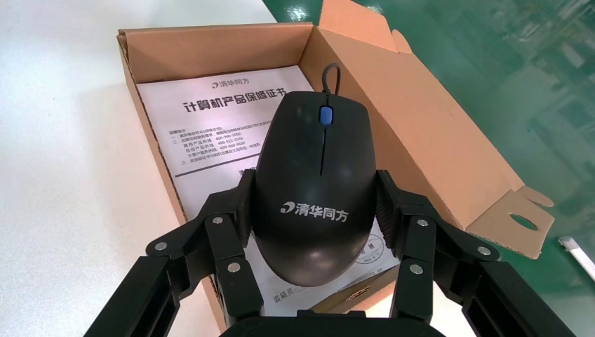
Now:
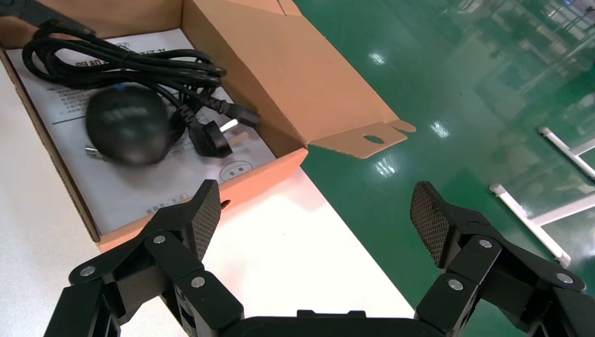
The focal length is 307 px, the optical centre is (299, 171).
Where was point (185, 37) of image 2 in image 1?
[303, 76]
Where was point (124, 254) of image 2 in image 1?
on the gripper
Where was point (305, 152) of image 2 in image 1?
hidden
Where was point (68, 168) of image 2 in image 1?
hidden
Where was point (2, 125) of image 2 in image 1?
[123, 174]
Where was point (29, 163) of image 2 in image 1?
[149, 224]
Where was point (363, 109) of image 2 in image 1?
[490, 172]
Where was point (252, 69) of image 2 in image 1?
[394, 126]
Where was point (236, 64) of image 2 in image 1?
[371, 118]
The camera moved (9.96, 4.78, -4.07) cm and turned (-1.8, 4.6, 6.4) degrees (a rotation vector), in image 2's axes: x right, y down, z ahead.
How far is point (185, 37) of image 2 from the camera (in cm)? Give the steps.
Same point in image 1: (303, 76)
Lens distortion: small
Without the rotation = (303, 76) rotated by (1.8, -4.6, -6.4) degrees = (267, 67)
Disparity in x = 267 - 185 = 82 px
Pixels from centre = 267 - 299 = -32 px
Depth = (focal length × move right - pixels from centre × move ahead) / disparity = (307 × 9.96 - (-32) × (-4.07)) / 82 = (3057.72 - 130.24) / 82 = 2927.48 / 82 = 35.7 cm
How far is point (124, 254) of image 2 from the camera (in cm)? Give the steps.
Same point in image 1: it moves with the camera, so can't triangulate
Estimated depth ≈ 9.3 cm
